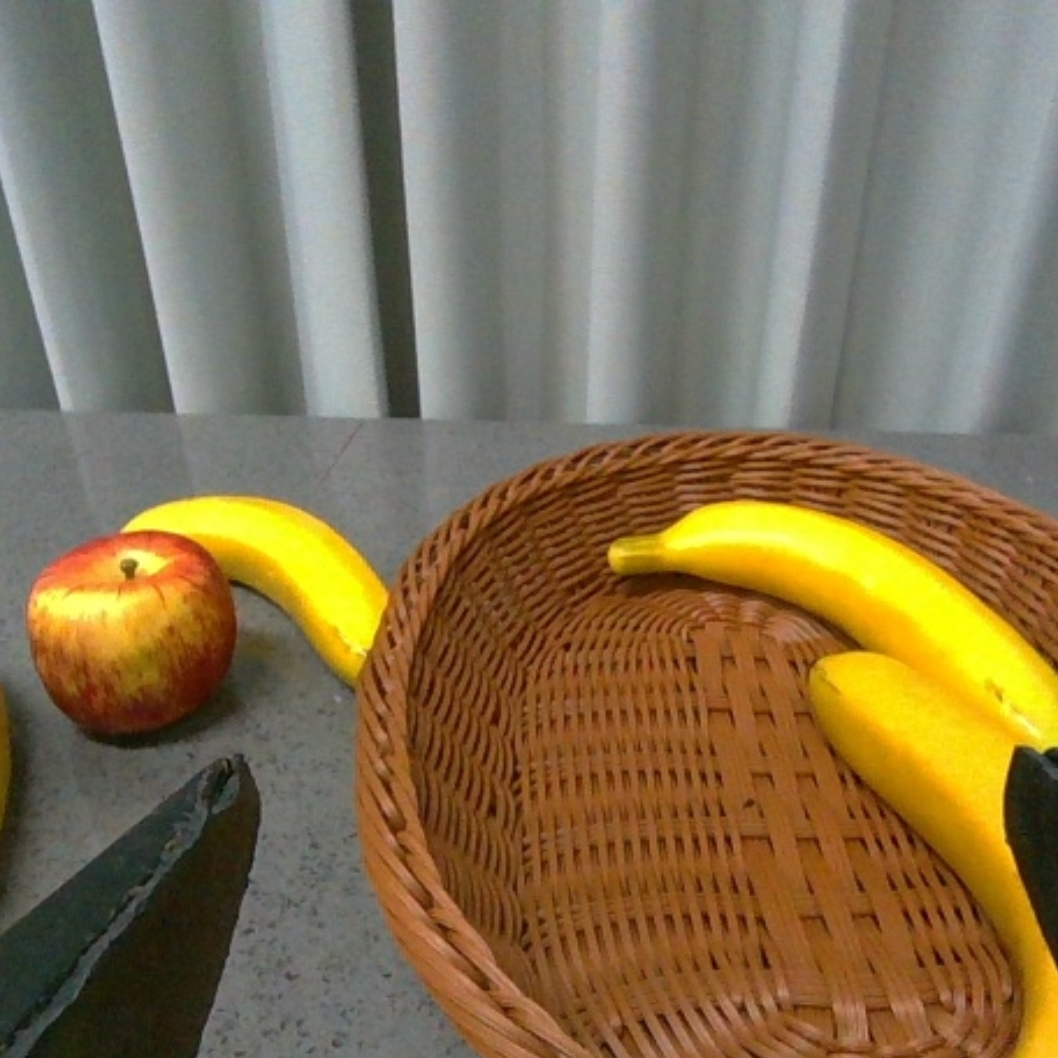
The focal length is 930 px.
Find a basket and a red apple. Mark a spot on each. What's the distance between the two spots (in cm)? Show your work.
Basket: at (643, 882), depth ≈ 27.3 cm
Red apple: at (133, 616), depth ≈ 32.3 cm
Offset across the image ≈ 18.9 cm
Depth offset = 32.3 − 27.3 = 5.0 cm
Total distance = √(offset across the image² + depth offset²) = √(18.9² + 5.0²) = 19.6 cm
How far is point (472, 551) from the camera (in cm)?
35.2
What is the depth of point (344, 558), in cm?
39.1
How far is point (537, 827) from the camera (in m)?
0.292
